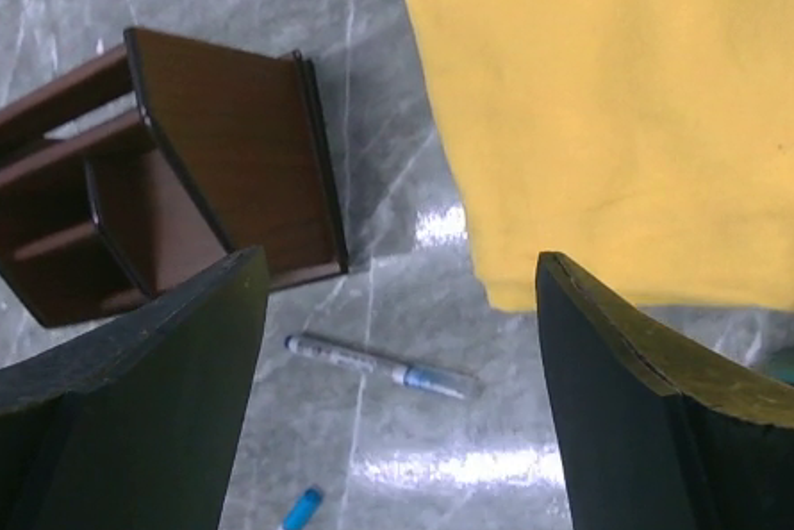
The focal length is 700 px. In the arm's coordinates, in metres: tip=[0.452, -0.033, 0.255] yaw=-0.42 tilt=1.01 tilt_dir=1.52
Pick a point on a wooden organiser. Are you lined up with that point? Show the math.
Wooden organiser: at (97, 218)
Where the gripper would land if it went straight down: (633, 231)
Error right in the image ~ -0.271 m
Error up in the image ~ 0.005 m
Image right, in the arm's axes = (cos(yaw), sin(yaw)) = (cos(-0.42), sin(-0.42)) = (0.913, -0.408)
Image up, in the arm's axes = (-sin(yaw), cos(yaw)) = (0.408, 0.913)
Move = error right * image right + error up * image up = -0.271 * (0.913, -0.408) + 0.005 * (0.408, 0.913) = (-0.245, 0.115) m
New position = tip + move = (0.452, -0.033) + (-0.245, 0.115) = (0.207, 0.082) m
Length of the move = sqrt((-0.245)**2 + 0.115**2) = 0.271 m
Lined up (within 0.02 m)? 0.271 >= 0.02, so no
